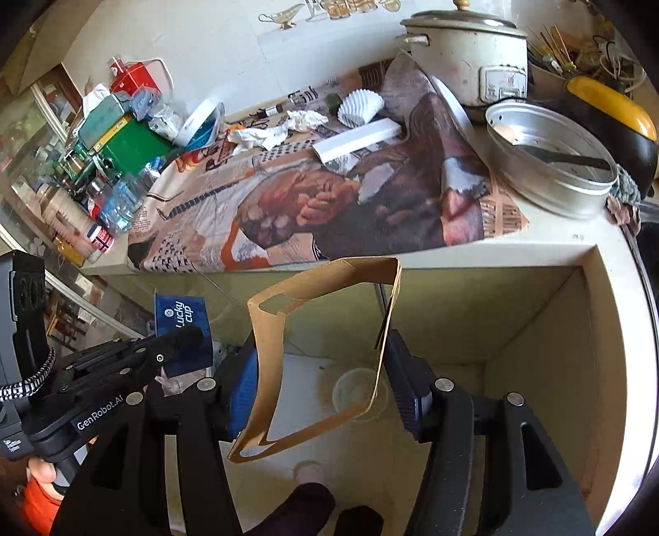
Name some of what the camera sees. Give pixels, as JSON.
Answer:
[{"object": "brown paper carrier", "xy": [268, 371]}]

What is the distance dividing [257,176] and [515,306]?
522 millimetres

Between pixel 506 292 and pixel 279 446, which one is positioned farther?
pixel 506 292

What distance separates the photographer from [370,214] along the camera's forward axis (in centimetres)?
29.4

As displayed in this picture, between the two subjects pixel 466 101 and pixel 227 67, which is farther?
pixel 227 67

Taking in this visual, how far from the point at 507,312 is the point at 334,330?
39.3 centimetres

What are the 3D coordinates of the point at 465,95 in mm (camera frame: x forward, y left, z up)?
(292, -237, 291)

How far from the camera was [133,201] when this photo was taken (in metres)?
0.51

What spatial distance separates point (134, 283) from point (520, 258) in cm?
90.6

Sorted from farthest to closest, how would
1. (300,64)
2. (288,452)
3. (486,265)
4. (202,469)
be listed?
(288,452) → (300,64) → (486,265) → (202,469)

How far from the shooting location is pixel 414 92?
331mm

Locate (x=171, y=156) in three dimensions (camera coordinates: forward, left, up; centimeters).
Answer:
(58.4, 43.1, 33.3)

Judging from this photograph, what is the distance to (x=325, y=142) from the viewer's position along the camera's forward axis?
0.40m

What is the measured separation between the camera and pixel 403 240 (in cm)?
26.0

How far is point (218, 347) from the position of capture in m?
1.08

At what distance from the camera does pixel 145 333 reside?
3.396 ft

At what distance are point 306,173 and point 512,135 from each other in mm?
351

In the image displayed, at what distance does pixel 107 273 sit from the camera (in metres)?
0.56
